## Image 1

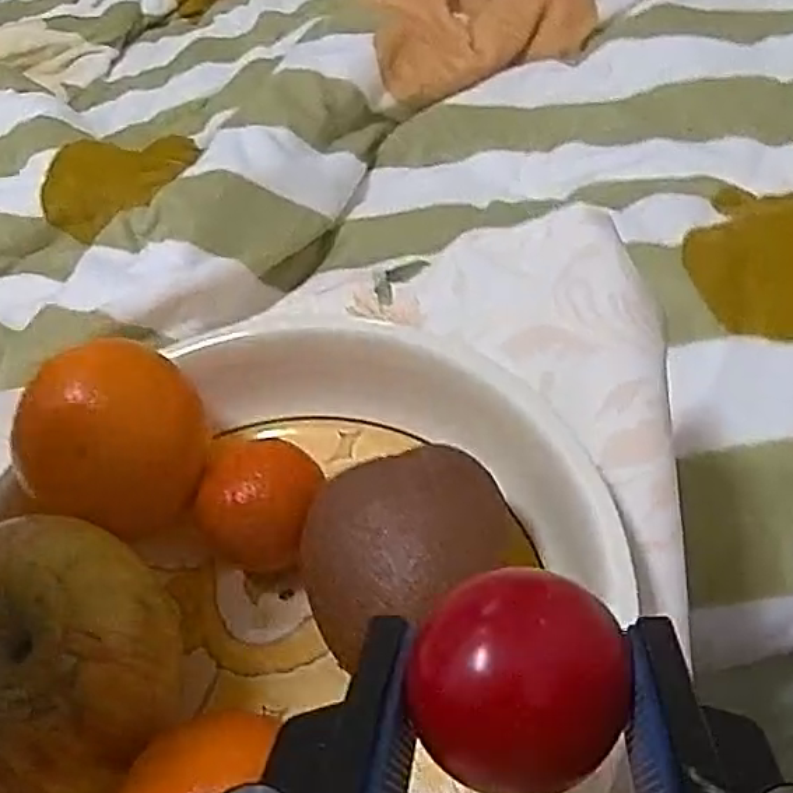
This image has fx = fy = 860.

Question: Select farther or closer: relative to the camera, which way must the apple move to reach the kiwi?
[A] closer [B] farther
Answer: [B]

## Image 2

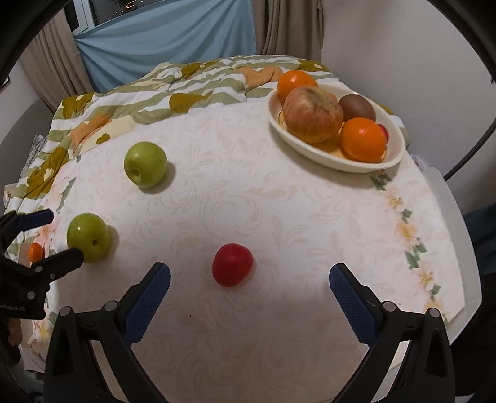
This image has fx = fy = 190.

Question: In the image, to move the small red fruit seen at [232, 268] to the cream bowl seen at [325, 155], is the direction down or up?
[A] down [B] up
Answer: [B]

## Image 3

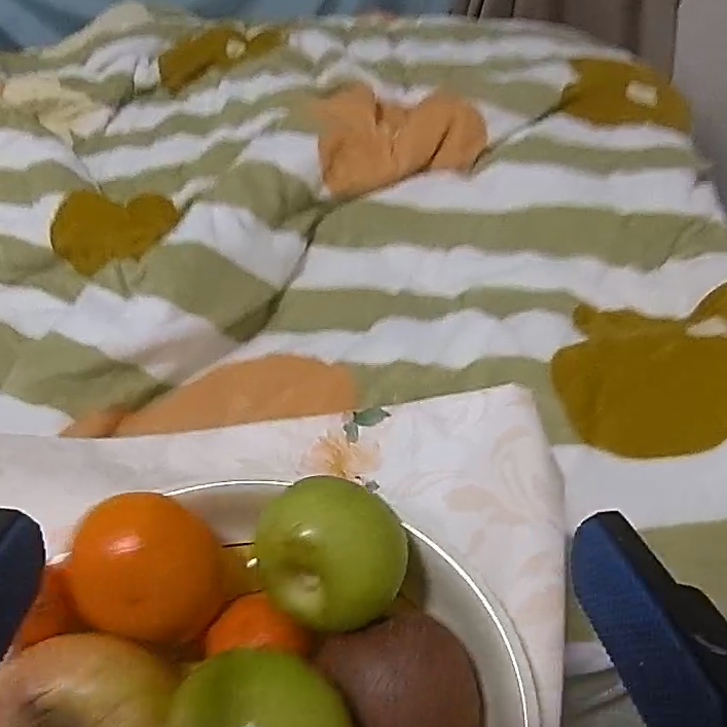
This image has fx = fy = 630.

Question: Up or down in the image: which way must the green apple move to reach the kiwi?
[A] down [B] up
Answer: [A]

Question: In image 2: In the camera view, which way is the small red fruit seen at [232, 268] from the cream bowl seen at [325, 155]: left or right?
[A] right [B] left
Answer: [B]

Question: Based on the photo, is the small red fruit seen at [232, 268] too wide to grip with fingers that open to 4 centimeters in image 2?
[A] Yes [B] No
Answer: [B]

